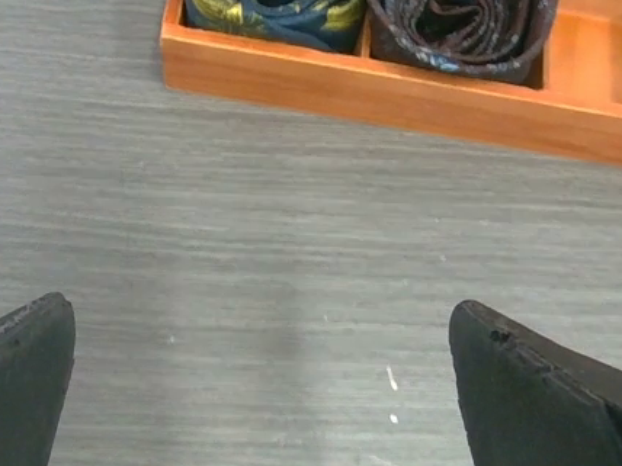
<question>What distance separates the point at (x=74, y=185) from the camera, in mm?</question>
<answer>287 mm.</answer>
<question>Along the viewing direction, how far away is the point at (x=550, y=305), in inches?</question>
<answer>12 in.</answer>
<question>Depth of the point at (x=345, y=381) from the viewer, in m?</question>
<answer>0.28 m.</answer>
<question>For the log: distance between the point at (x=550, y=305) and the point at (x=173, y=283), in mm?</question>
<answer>179 mm.</answer>
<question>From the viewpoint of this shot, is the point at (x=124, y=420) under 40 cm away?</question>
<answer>Yes.</answer>
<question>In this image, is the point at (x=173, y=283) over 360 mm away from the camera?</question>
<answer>No.</answer>
